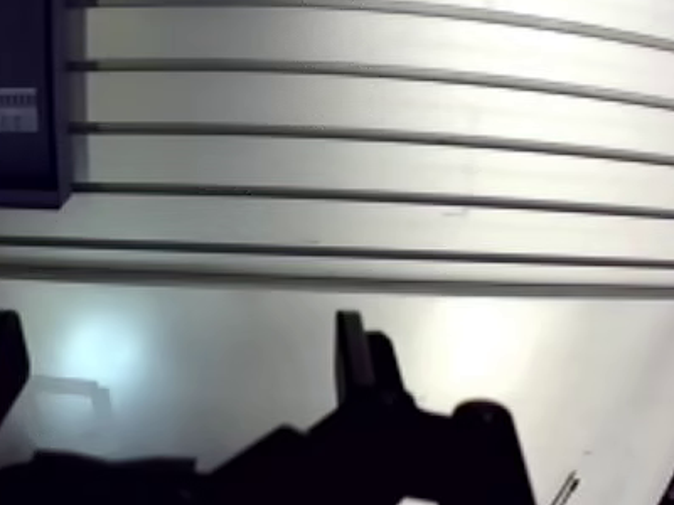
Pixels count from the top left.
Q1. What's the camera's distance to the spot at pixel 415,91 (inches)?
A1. 18.8 inches.

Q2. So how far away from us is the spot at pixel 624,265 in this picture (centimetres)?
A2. 55.7 centimetres.

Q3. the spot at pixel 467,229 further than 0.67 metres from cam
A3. No.

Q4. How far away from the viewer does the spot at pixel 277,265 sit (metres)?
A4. 0.533 metres.

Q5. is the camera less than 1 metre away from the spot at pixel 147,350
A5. Yes.

